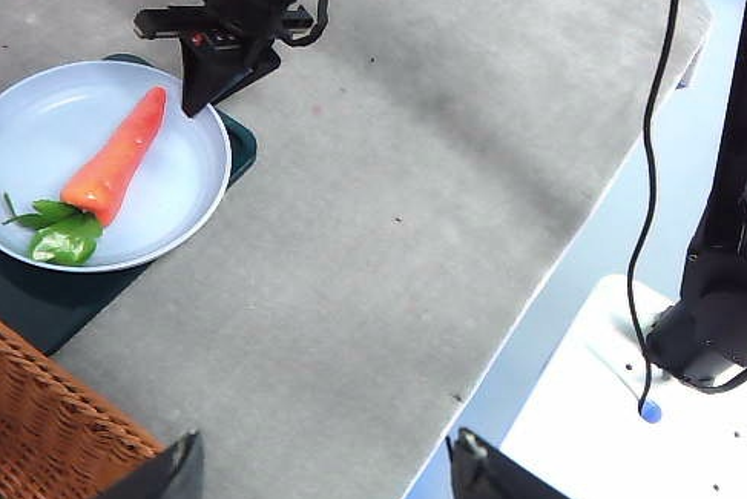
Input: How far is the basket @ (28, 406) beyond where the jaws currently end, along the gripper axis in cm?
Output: 26.3
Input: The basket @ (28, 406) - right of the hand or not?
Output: No.
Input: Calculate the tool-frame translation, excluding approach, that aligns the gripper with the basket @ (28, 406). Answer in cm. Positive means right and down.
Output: -18.3, 13.0
